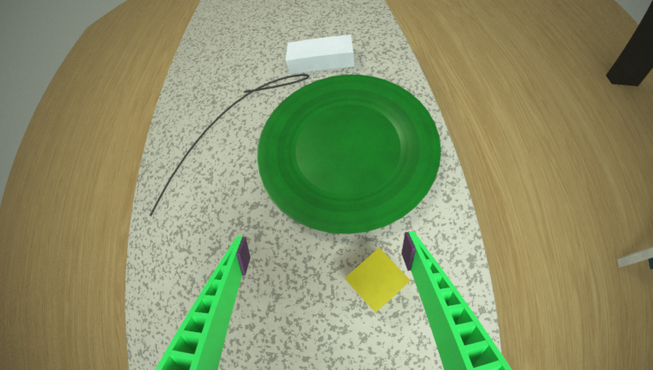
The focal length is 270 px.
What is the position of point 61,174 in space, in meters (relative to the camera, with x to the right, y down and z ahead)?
(-2.241, -0.088, 1.535)

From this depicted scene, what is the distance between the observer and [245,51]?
0.524 m

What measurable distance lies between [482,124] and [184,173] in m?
1.264

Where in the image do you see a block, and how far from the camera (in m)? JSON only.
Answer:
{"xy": [319, 54], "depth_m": 0.433}

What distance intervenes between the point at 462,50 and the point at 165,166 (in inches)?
64.77

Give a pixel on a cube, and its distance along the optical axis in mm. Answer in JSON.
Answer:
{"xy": [377, 280], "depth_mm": 265}

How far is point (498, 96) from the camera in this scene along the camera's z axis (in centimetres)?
120.1

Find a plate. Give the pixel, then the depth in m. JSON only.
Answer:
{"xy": [348, 154], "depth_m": 0.379}

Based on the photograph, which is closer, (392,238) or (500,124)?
(392,238)

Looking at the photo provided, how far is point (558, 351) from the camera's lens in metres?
0.685

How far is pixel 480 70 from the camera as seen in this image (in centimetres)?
128.7

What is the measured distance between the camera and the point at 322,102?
419mm

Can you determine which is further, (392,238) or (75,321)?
(75,321)

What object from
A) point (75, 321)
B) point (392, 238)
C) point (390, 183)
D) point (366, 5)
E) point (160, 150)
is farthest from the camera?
point (75, 321)

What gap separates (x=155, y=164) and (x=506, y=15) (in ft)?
7.807

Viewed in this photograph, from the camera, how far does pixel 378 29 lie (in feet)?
1.617

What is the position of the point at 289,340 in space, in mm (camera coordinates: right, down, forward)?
(-46, 189, 294)

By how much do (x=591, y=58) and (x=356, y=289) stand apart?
2.540 m

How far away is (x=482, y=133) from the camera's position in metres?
1.130

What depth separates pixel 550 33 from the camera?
1381 millimetres
